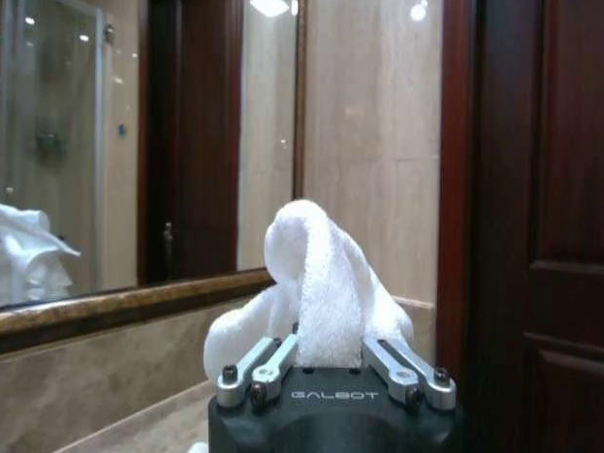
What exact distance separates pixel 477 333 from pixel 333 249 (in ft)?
2.61

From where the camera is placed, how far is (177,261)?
1578 mm

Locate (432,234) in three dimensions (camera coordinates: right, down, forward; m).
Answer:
(0.338, 0.015, 0.807)

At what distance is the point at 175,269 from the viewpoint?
156.4cm

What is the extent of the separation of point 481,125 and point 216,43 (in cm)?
111.9

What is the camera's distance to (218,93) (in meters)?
1.41

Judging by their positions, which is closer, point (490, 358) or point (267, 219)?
point (490, 358)

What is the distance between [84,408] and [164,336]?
0.14 meters

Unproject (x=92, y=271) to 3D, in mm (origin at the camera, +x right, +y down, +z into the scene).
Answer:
(-1154, 184, 1757)

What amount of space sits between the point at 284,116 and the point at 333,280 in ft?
3.17

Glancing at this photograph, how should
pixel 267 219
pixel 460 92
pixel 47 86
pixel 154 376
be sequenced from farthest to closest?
pixel 47 86
pixel 267 219
pixel 460 92
pixel 154 376

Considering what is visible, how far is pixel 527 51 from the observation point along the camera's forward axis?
0.77m

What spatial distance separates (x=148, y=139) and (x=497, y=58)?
148.4cm

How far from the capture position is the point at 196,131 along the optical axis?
1.50m

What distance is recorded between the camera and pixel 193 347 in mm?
651

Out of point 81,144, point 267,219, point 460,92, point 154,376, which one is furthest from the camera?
point 81,144

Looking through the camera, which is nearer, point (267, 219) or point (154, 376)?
point (154, 376)

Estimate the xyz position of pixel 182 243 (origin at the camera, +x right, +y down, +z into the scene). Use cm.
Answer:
(-58.4, 6.4, 156.0)

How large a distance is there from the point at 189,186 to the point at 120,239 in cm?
46.4

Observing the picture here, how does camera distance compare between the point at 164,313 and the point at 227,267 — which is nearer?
the point at 164,313

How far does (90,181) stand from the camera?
70.50 inches

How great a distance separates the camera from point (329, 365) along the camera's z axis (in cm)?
16.0

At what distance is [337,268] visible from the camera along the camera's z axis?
0.610ft
